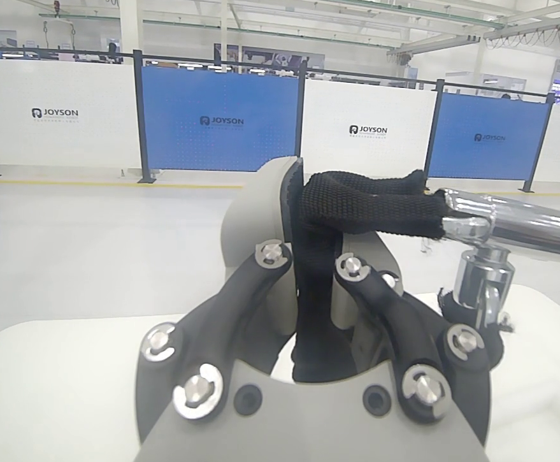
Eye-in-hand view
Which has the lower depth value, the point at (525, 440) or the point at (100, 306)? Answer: the point at (525, 440)
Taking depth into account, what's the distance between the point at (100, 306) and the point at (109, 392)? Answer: 3.8 ft
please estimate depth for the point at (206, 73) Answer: 8.6 ft
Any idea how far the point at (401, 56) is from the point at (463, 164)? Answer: 11.3 ft
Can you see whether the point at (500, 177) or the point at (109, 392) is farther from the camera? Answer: the point at (500, 177)
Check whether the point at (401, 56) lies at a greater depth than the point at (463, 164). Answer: yep
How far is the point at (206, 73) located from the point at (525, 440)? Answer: 9.7 ft
